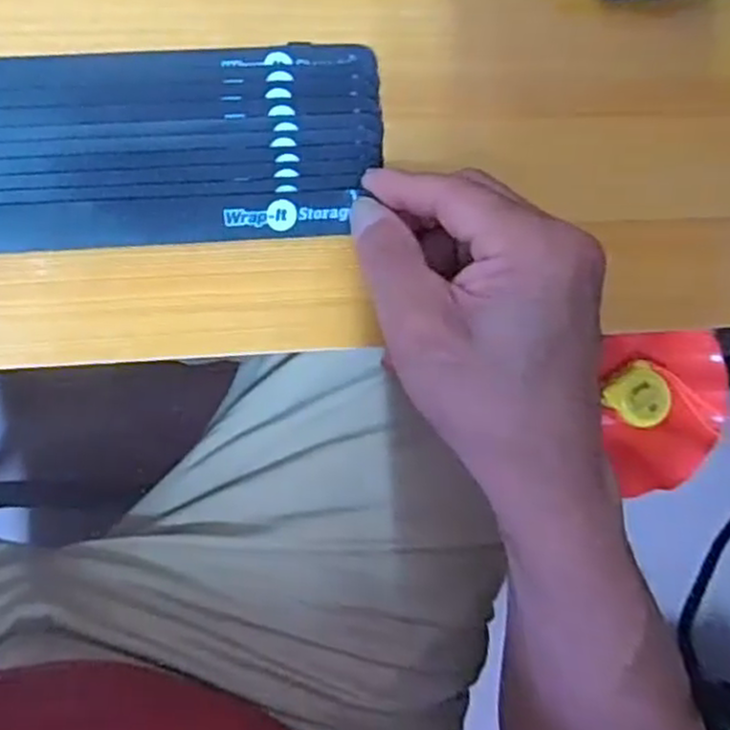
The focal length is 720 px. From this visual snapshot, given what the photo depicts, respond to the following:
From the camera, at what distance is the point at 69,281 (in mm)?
272

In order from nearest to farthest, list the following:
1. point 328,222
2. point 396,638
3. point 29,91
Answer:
point 29,91 < point 328,222 < point 396,638

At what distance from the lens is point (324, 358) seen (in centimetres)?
39.6

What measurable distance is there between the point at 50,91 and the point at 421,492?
26.3 centimetres

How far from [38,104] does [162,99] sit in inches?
1.98

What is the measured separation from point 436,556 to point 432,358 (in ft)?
0.554

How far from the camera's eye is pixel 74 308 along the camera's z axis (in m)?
0.275

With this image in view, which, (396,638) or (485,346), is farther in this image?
(396,638)

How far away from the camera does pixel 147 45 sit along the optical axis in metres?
0.269

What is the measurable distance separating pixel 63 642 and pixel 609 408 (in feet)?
2.423

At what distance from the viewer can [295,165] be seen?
0.290 meters

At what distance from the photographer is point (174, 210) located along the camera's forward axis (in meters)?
0.277

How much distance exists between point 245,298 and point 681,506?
0.771 meters

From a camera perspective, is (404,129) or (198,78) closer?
(198,78)

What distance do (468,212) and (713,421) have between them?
0.788m

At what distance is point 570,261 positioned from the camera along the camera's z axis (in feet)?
0.825

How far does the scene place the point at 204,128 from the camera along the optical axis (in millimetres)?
276

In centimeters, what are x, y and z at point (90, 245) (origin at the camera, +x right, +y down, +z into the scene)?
(-11.1, -4.8, 27.3)

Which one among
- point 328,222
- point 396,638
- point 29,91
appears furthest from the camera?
point 396,638

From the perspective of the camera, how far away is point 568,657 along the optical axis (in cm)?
31.8

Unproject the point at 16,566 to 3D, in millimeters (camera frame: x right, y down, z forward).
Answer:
(-193, 110, 393)

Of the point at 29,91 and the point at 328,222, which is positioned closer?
the point at 29,91

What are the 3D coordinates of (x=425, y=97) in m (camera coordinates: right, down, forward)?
(0.027, -0.120, 0.316)
